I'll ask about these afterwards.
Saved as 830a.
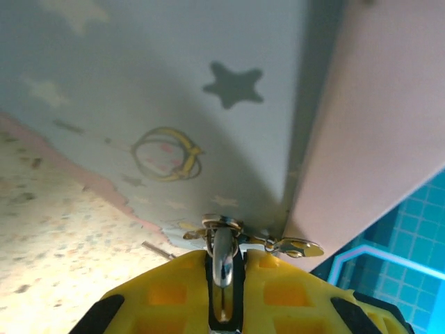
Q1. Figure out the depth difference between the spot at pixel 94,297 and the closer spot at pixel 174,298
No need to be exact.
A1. Depth difference is 72 mm.

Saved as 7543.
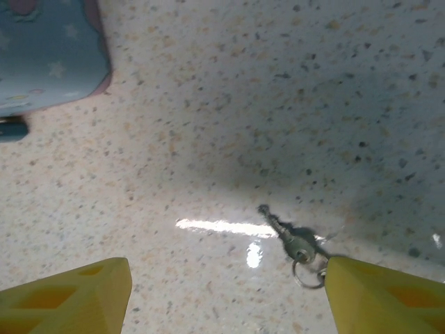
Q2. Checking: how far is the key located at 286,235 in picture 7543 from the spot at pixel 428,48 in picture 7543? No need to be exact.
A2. It comes to 82 mm.

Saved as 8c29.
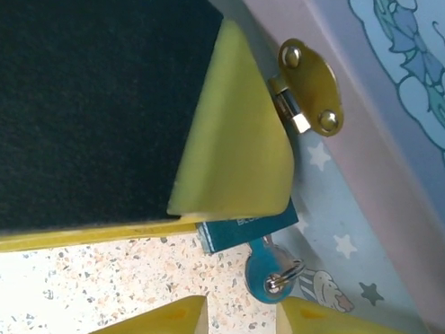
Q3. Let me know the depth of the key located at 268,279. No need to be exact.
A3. 87 mm.

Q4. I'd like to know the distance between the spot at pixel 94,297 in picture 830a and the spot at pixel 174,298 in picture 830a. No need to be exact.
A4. Approximately 97 mm.

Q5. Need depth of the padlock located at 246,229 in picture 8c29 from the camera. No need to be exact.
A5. Its depth is about 79 mm.

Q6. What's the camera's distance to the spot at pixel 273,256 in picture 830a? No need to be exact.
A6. 84 mm, roughly.

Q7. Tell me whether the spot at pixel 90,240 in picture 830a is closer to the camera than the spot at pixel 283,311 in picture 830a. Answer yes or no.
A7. no

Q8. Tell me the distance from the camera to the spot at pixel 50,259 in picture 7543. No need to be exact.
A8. The depth is 184 mm.

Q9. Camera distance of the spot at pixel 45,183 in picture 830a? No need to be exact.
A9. 94 mm, roughly.

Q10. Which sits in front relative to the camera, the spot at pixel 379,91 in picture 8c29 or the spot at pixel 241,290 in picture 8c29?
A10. The spot at pixel 379,91 in picture 8c29 is nearer the lens.

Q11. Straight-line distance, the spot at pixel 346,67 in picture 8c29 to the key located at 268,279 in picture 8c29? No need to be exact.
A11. approx 53 mm

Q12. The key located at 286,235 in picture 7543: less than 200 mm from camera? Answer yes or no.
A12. yes

